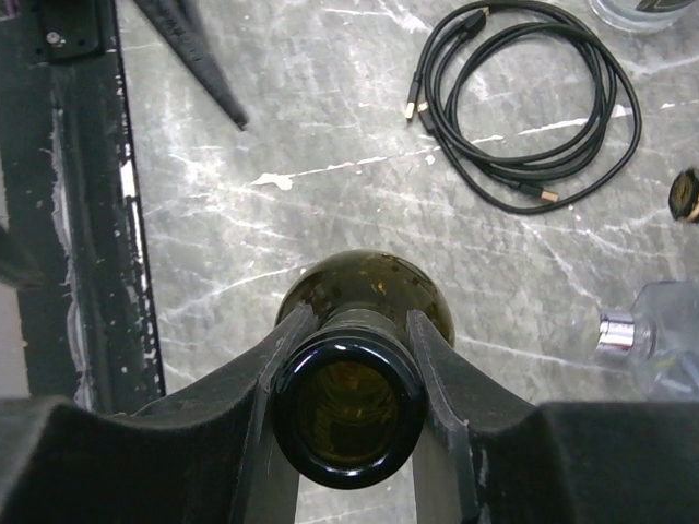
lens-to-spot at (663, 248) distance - 367mm.
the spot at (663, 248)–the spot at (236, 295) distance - 355mm.
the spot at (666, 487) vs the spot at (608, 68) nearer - The spot at (666, 487).
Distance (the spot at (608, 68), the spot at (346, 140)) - 223mm.
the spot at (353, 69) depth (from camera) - 409mm.
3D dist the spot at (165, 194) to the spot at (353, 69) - 197mm.
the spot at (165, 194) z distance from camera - 423mm.
